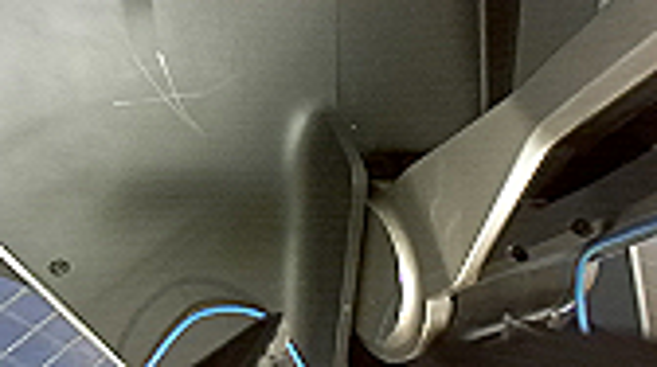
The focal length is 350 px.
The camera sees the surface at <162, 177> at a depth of 0.226 meters.
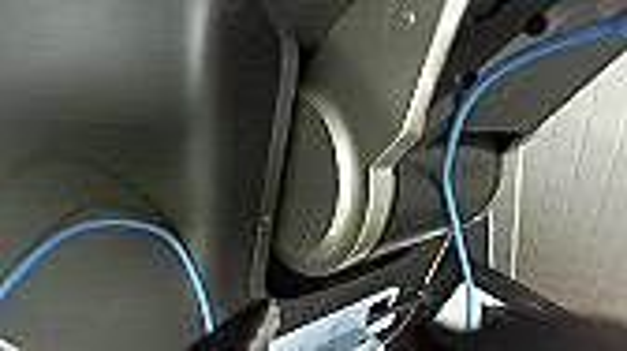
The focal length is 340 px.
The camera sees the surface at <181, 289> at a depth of 0.225 meters.
